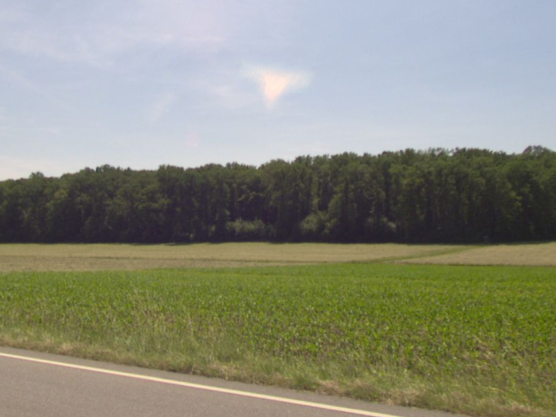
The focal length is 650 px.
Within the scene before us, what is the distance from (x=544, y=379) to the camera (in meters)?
14.1

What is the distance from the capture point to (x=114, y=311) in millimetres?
26094

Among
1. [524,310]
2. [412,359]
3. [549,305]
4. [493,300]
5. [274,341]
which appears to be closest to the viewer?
[412,359]

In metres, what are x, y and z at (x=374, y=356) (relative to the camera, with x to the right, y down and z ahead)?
(2.35, 3.63, 16.64)

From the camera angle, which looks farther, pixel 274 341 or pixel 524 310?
pixel 524 310

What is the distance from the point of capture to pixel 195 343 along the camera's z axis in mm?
10592

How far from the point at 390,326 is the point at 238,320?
5211mm

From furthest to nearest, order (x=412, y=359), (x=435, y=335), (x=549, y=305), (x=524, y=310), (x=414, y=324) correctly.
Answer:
(x=549, y=305) → (x=524, y=310) → (x=414, y=324) → (x=435, y=335) → (x=412, y=359)

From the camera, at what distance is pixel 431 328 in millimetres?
19035

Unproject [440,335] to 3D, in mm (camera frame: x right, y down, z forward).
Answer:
(4506, 3534, 19136)

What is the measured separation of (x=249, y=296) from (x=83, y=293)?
981cm

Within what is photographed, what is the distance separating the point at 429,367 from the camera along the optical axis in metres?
14.0

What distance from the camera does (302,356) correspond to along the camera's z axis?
16.6m

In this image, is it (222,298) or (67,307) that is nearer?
(67,307)

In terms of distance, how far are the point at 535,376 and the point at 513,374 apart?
55.6 inches

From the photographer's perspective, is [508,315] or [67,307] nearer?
[508,315]

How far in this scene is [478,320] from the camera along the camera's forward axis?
22.6 metres

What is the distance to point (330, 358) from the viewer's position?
16581 millimetres

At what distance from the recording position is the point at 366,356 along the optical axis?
16.0 m

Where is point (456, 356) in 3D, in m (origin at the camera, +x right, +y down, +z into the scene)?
(4.06, 3.36, 15.77)

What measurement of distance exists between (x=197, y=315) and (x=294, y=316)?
4486 millimetres

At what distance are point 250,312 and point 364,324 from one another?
5227 mm

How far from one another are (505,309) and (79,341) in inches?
783
